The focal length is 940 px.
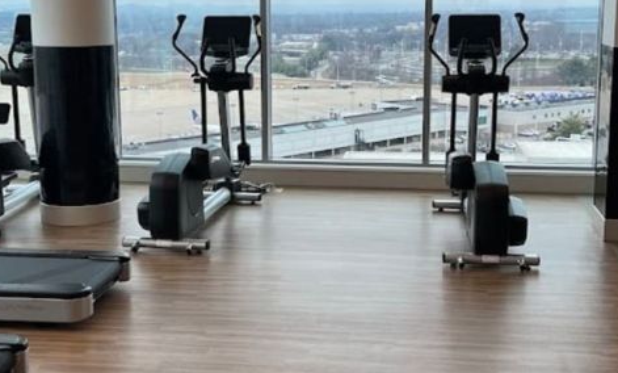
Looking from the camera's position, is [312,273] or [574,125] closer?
[312,273]

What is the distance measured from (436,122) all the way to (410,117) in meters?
0.22

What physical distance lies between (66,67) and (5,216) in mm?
1221

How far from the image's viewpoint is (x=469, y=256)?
5357 millimetres

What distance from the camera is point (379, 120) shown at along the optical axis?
784 cm

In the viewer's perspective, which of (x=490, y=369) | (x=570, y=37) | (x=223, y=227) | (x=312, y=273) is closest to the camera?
(x=490, y=369)

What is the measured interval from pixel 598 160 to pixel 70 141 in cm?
353

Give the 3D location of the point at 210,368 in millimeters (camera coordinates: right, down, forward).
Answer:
(-409, 754, 3903)

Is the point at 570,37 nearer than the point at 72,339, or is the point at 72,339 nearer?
the point at 72,339

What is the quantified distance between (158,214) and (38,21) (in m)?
1.62

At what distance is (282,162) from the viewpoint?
7.89 metres

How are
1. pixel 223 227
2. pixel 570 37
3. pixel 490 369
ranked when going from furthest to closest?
pixel 570 37
pixel 223 227
pixel 490 369

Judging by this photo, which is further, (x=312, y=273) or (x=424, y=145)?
(x=424, y=145)

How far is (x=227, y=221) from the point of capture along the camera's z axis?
6495mm

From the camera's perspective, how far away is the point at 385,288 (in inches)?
196

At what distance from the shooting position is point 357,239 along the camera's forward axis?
5.99m

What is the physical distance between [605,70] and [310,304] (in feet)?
9.14

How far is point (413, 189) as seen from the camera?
24.9 feet

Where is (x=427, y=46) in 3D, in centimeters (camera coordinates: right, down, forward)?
(93, -110, 735)

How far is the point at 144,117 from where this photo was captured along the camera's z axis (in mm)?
8075

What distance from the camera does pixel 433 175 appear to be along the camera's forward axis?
7579 mm

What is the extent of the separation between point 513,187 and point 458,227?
136 centimetres

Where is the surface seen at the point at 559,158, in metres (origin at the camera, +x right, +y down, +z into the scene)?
(2.03, -0.23, 7.62)
